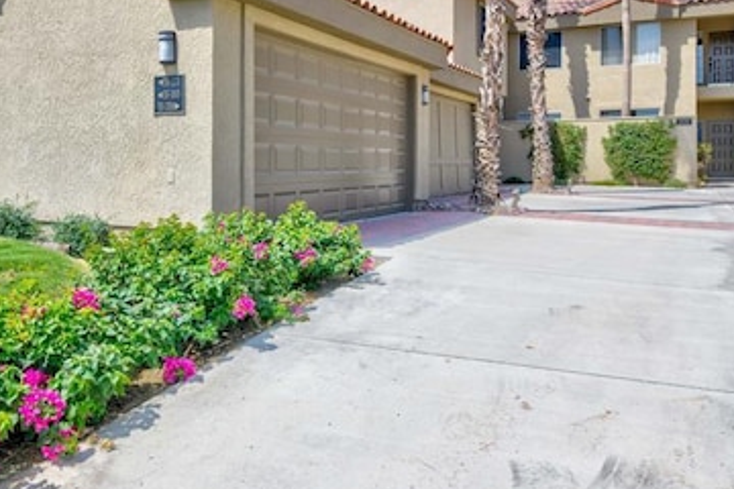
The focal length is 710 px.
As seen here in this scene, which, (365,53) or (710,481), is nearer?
(710,481)

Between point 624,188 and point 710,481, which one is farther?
point 624,188

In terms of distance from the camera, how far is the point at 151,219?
825 cm

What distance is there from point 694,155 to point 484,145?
12.9 m

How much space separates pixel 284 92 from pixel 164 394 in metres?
6.28

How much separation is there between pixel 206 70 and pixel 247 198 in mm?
1682

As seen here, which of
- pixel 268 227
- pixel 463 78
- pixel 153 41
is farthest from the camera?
pixel 463 78

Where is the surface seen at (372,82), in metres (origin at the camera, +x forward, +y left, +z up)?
(12.27, -0.08, 2.84)

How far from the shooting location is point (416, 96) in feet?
45.5

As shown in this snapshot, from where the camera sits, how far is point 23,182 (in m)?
9.07

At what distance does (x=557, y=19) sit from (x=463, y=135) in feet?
31.5

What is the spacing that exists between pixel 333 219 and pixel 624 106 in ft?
59.7

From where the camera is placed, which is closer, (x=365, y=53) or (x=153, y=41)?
(x=153, y=41)

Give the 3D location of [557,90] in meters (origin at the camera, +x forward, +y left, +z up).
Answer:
(27.36, -7.10, 5.86)

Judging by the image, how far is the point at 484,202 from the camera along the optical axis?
14.1 meters

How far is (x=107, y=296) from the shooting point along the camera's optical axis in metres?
4.64

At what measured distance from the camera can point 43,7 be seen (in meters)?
8.59

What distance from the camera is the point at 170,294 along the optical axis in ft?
15.3

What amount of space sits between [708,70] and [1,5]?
2578cm

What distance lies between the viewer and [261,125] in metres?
9.06

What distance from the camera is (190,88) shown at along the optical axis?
7.76m

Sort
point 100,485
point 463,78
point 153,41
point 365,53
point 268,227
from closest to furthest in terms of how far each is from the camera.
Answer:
point 100,485
point 268,227
point 153,41
point 365,53
point 463,78

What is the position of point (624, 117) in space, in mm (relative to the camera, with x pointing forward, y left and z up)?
(25363, -8768, 4460)
